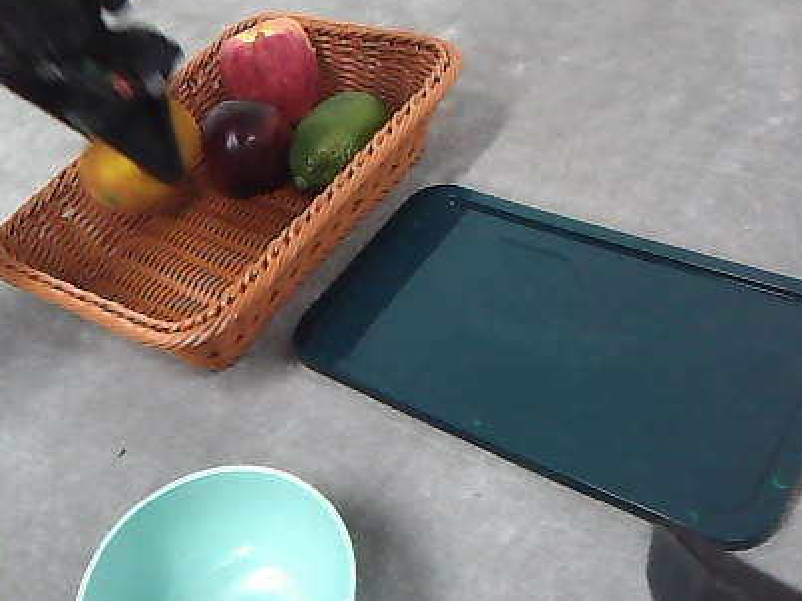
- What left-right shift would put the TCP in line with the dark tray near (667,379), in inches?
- Right 6.8 in.
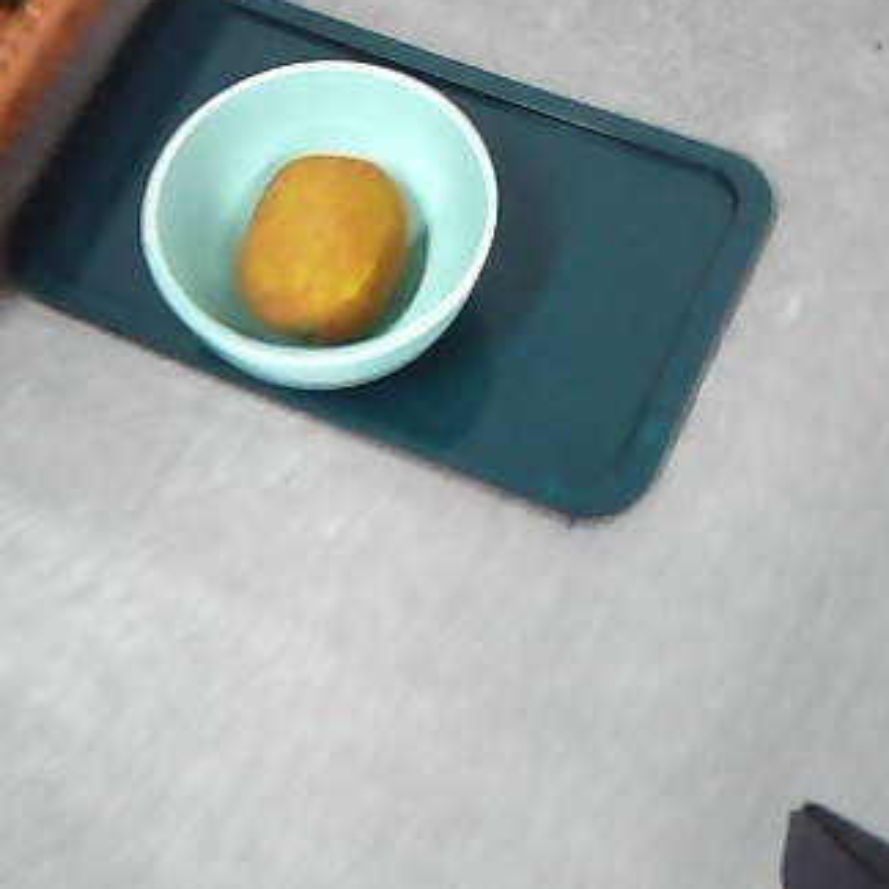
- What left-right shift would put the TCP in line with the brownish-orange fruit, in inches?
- Left 0.1 in.
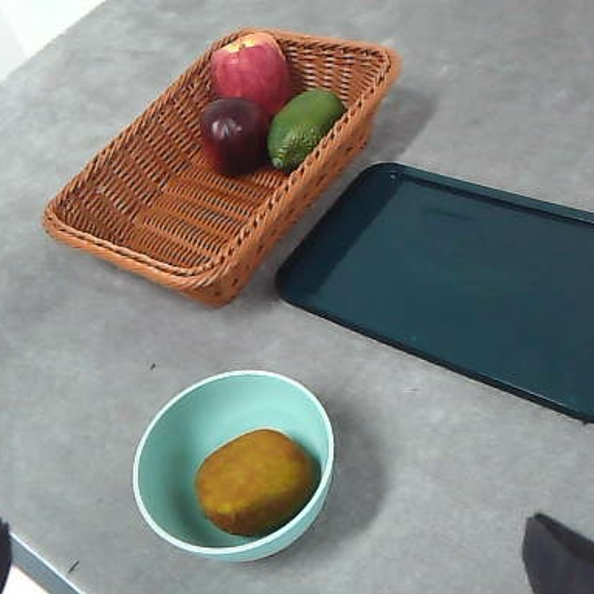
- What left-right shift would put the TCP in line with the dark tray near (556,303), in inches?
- Right 7.6 in.
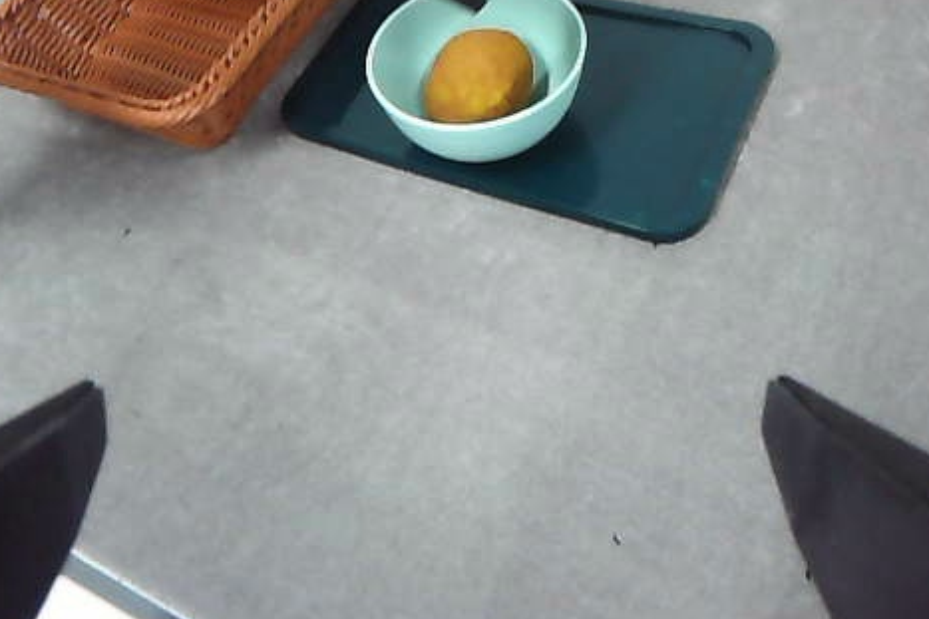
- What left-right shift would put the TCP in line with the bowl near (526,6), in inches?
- Right 2.1 in.
